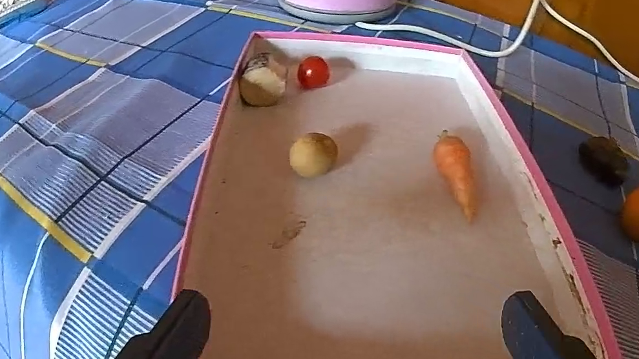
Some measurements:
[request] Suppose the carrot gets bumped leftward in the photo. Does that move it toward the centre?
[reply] yes
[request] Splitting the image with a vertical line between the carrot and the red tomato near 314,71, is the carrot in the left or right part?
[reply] right
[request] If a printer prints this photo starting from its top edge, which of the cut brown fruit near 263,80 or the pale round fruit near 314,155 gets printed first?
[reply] the cut brown fruit
